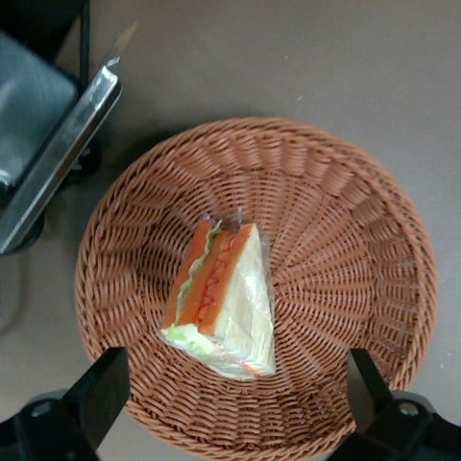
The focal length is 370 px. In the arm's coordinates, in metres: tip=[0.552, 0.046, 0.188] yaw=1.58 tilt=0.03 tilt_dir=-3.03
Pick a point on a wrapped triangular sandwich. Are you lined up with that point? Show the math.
Wrapped triangular sandwich: at (220, 302)
Spot straight below the gripper: (251, 287)
Gap right in the picture ≈ -0.018 m
Gap up in the picture ≈ 0.002 m
Picture right, in the arm's axes = (cos(yaw), sin(yaw)) = (cos(1.58), sin(1.58)) = (-0.009, 1.000)
Picture up, in the arm's axes = (-sin(yaw), cos(yaw)) = (-1.000, -0.009)
Move = gap right * picture right + gap up * picture up = -0.018 * (-0.009, 1.000) + 0.002 * (-1.000, -0.009) = (-0.002, -0.018) m
New position = tip + move = (0.552, 0.046) + (-0.002, -0.018) = (0.550, 0.028) m
Distance to move = sqrt((-0.002)^2 + (-0.018)^2) = 0.018 m
Lined up (within 0.02 m)? 0.018 < 0.02, so yes
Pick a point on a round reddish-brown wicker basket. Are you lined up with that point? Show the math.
Round reddish-brown wicker basket: at (363, 240)
Spot straight below the gripper: (251, 287)
Gap right in the picture ≈ 0.097 m
Gap up in the picture ≈ 0.024 m
Picture right, in the arm's axes = (cos(yaw), sin(yaw)) = (cos(1.58), sin(1.58)) = (-0.009, 1.000)
Picture up, in the arm's axes = (-sin(yaw), cos(yaw)) = (-1.000, -0.009)
Move = gap right * picture right + gap up * picture up = 0.097 * (-0.009, 1.000) + 0.024 * (-1.000, -0.009) = (-0.025, 0.097) m
New position = tip + move = (0.552, 0.046) + (-0.025, 0.097) = (0.527, 0.143) m
Distance to move = sqrt((-0.025)^2 + 0.097^2) = 0.100 m
Lined up (within 0.02 m)? 0.100 >= 0.02, so no
